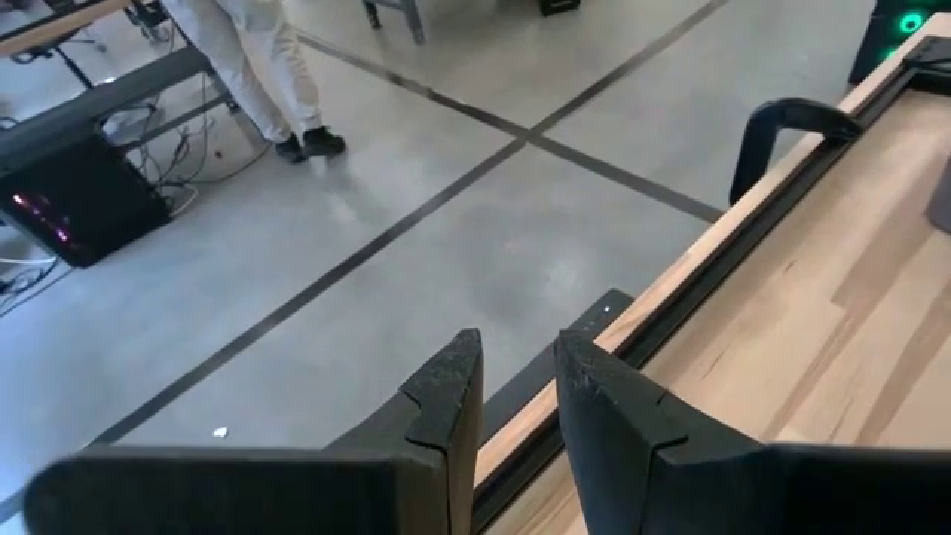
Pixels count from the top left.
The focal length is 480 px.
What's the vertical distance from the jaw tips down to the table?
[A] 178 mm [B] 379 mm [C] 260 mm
C

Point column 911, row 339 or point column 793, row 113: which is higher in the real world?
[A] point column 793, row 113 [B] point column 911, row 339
A

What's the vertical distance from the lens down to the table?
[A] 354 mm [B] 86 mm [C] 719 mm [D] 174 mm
A

